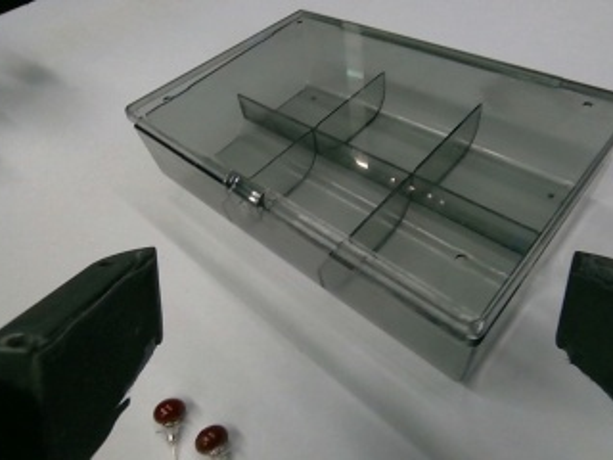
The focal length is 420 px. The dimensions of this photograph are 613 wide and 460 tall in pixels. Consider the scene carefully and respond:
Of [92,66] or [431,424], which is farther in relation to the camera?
[92,66]

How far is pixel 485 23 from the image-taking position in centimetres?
29.8

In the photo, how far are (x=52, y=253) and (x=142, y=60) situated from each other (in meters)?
0.199

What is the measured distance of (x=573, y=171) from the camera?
0.615 feet

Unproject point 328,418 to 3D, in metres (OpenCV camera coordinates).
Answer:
(0.008, 0.067, 0.147)

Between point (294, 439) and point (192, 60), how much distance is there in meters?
0.294

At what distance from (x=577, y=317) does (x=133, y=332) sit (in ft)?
0.277

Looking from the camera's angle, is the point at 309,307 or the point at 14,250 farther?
the point at 14,250

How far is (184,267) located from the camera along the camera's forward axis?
20.1cm

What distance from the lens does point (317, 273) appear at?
0.166m

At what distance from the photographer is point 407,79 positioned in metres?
0.225

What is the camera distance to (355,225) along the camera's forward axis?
201 mm

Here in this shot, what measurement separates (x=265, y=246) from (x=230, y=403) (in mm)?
71

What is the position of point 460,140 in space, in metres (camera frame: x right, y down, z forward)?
(0.076, -0.044, 0.203)

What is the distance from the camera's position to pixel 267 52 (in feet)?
0.790

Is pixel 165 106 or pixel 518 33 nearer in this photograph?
pixel 165 106

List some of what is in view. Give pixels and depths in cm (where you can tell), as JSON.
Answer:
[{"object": "red studs", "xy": [171, 411], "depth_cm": 15.1}, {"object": "closed box", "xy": [389, 181]}]

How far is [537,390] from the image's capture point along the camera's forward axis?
0.141 meters
